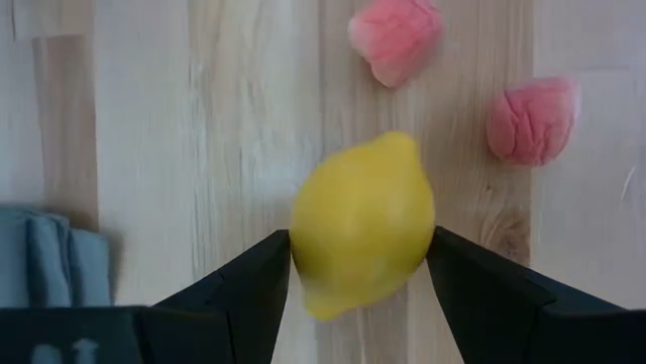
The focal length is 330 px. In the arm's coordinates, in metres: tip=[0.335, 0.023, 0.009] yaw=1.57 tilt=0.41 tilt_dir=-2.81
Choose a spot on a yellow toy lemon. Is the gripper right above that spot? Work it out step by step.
Yellow toy lemon: at (363, 224)
Going straight down, the gripper lands at: (356, 242)
Gap right in the picture ≈ 0.003 m
Gap up in the picture ≈ 0.008 m
Picture right, in the arm's axes = (cos(yaw), sin(yaw)) = (cos(1.57), sin(1.57)) = (0.001, 1.000)
Picture up, in the arm's axes = (-sin(yaw), cos(yaw)) = (-1.000, 0.001)
Move = gap right * picture right + gap up * picture up = 0.003 * (0.001, 1.000) + 0.008 * (-1.000, 0.001) = (-0.008, 0.003) m
Target = tip + move = (0.335, 0.023) + (-0.008, 0.003) = (0.327, 0.026) m
Distance to move = sqrt((-0.008)^2 + 0.003^2) = 0.009 m
Lined up (within 0.02 m)? 0.009 < 0.02, so yes
